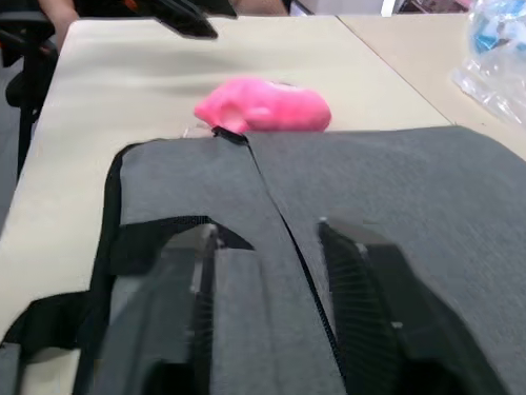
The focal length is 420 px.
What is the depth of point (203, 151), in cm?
28.4
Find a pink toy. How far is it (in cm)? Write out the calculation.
Location: (245, 104)
Edge pixels: (199, 104), (327, 104)
Size in the image = 327 - 199 = 128 px
Physical size: about 10.2 cm
Distance = focal length * physical size / size in the image = 420 * 10.2 / 128 = 33.5 cm
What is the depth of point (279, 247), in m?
0.206
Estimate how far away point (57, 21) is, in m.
0.829
